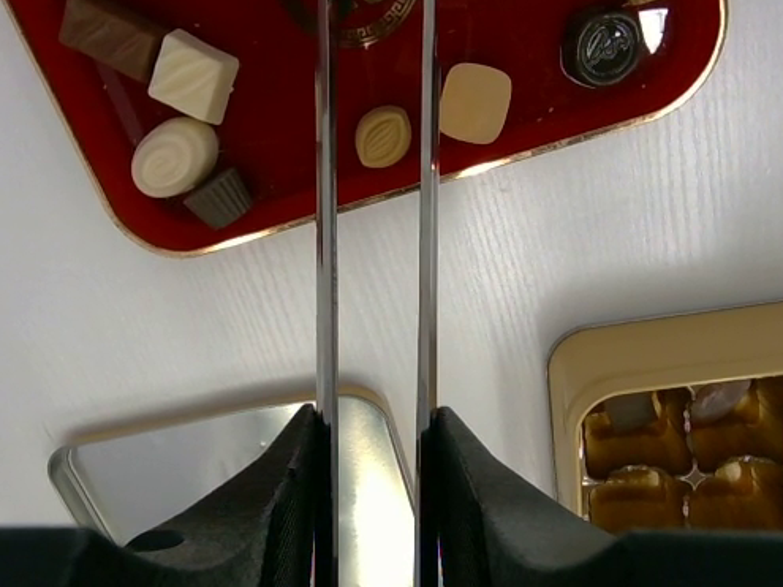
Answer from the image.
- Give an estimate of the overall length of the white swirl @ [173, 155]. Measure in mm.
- About 38 millimetres.
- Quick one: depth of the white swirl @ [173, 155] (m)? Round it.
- About 0.24 metres.
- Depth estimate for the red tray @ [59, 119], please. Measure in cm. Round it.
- About 25 centimetres.
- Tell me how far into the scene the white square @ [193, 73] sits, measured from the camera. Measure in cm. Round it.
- About 23 centimetres.
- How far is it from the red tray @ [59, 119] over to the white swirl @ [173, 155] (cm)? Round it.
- About 6 centimetres.
